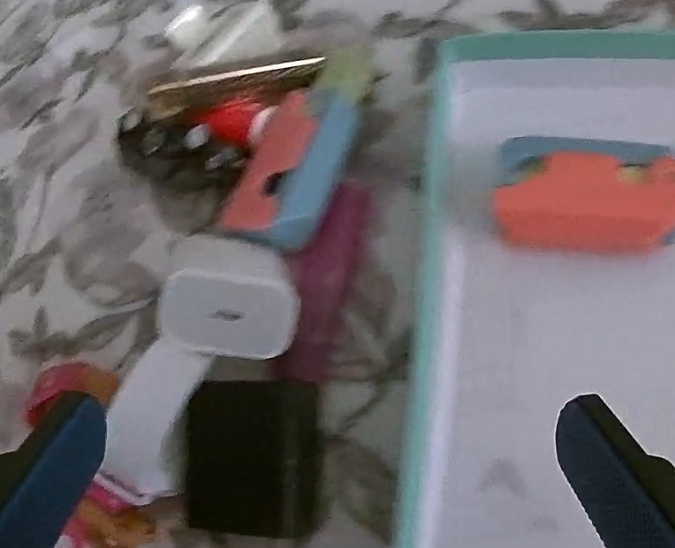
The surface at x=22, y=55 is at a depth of 35.9 cm.
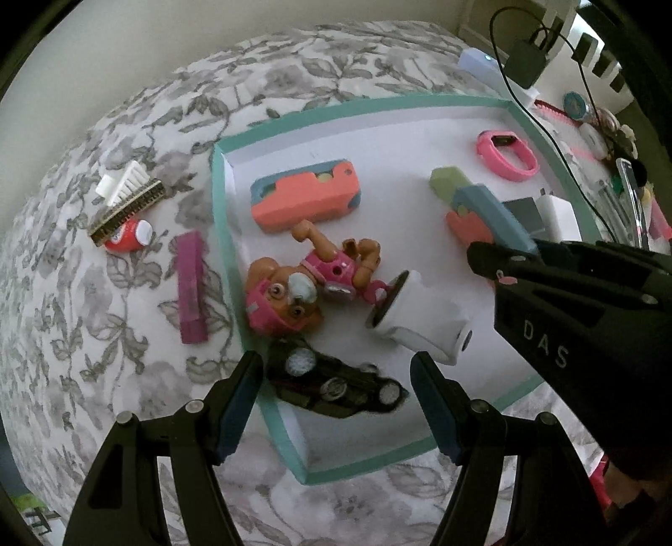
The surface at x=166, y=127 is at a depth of 20.1 cm.
